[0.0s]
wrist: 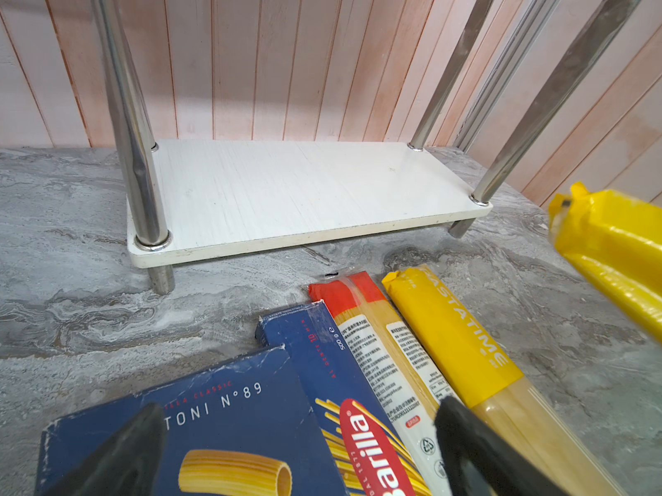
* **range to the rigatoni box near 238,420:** 16.2 cm
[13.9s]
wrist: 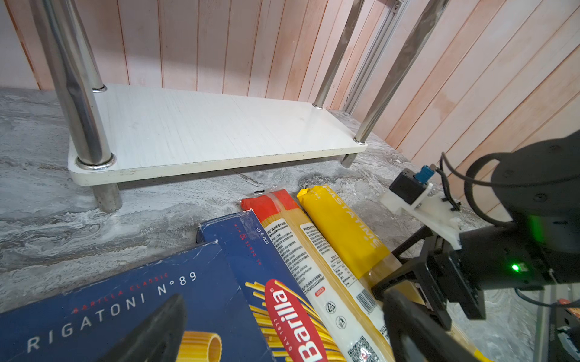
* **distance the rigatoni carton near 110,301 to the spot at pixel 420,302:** 29.4 cm
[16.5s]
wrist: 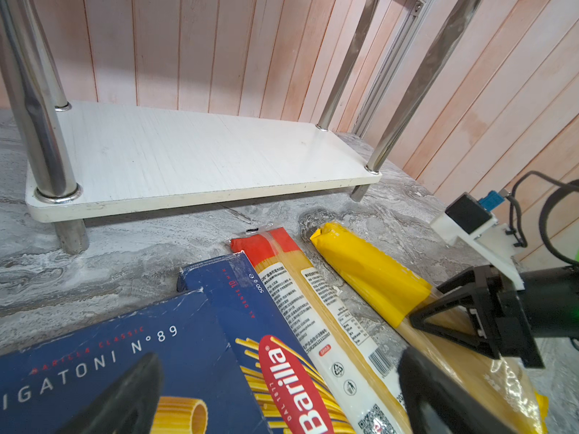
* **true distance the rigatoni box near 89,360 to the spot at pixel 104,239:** 16.4 cm
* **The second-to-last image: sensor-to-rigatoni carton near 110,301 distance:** 13.1 cm
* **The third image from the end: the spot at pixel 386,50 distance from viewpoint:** 59.4 cm
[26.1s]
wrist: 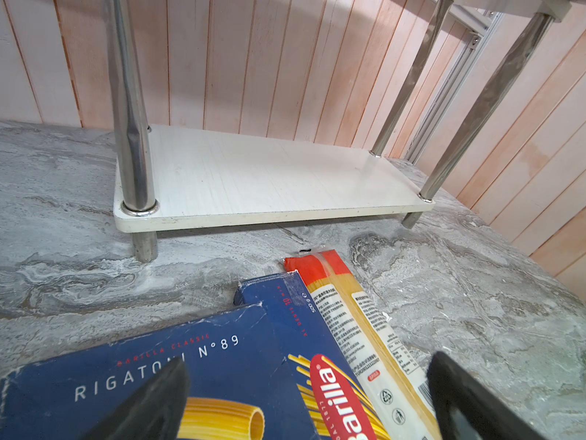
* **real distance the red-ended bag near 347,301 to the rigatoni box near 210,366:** 16.2 cm
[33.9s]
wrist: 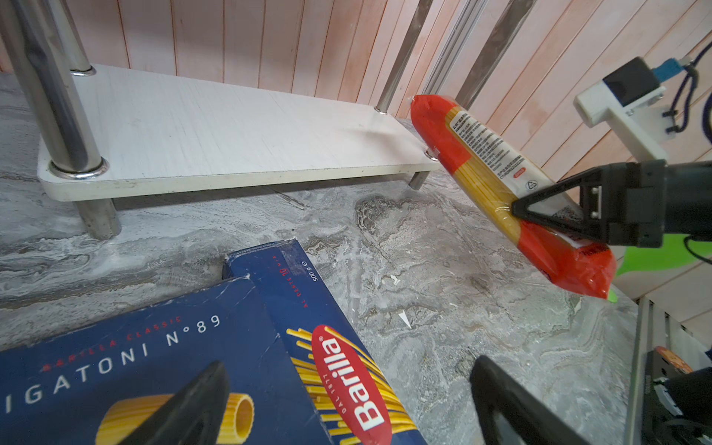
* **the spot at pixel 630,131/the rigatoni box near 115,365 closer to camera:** The rigatoni box near 115,365
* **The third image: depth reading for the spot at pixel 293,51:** 60.4 cm
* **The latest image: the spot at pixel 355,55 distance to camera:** 61.0 cm
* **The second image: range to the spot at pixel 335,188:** 42.3 cm
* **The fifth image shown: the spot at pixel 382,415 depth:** 16.7 cm
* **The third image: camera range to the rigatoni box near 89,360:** 12.8 cm
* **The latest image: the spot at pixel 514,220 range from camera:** 28.0 cm
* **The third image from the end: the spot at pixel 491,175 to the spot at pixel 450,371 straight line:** 59.4 cm
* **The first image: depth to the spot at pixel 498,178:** 43.5 cm
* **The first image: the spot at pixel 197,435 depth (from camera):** 15.0 cm
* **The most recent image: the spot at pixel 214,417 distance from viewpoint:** 8.2 cm
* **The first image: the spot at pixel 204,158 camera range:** 34.2 cm
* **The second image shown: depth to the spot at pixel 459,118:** 62.4 cm
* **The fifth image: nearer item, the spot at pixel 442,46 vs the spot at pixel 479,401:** The spot at pixel 479,401
